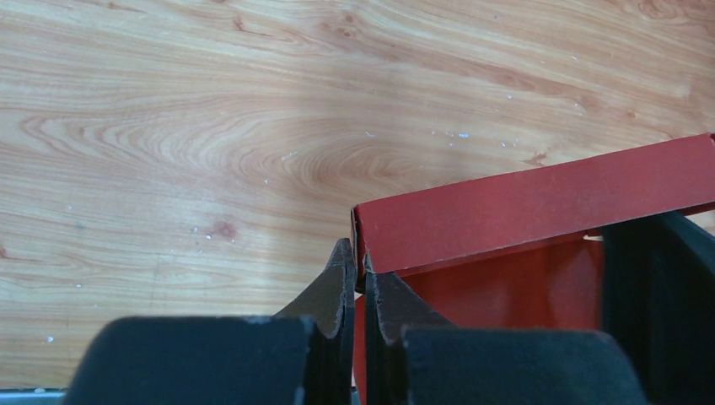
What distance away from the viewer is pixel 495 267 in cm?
18.5

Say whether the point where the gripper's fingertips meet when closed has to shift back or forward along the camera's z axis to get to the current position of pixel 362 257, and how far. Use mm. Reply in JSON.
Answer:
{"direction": "back", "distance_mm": 37}

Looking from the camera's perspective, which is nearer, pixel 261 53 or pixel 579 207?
pixel 579 207

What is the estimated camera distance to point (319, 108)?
26.6 centimetres

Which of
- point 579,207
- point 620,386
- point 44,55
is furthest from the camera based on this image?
point 44,55

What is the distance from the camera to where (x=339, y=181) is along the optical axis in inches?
10.82

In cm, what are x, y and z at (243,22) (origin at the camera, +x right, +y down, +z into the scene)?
(-8.3, -12.6, 24.9)

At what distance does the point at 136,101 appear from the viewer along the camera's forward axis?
236 millimetres

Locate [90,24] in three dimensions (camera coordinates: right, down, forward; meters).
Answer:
(-0.172, -0.114, 0.227)

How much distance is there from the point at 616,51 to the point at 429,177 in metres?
0.217

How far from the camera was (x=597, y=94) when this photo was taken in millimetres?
327

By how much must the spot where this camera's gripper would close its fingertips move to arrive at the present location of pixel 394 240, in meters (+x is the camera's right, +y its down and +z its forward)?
(0.010, -0.007, -0.040)

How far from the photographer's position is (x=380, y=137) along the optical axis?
11.02 inches

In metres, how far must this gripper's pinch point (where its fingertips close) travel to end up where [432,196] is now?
0.046

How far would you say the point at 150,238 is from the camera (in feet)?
0.804

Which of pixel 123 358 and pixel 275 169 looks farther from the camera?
pixel 275 169

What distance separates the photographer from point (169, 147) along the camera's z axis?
24.4cm

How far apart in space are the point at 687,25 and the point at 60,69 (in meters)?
0.523

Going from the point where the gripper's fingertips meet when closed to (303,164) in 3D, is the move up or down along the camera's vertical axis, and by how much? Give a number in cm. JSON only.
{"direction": "up", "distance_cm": 4.7}

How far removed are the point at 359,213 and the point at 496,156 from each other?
0.228 metres

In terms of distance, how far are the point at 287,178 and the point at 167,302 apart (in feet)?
0.391

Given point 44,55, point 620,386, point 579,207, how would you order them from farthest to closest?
point 44,55
point 579,207
point 620,386

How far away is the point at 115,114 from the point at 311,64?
0.134 meters

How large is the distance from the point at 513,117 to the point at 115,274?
1.061 feet

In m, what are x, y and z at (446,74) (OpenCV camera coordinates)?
(0.066, -0.104, 0.289)

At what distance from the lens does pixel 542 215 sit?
0.368 ft
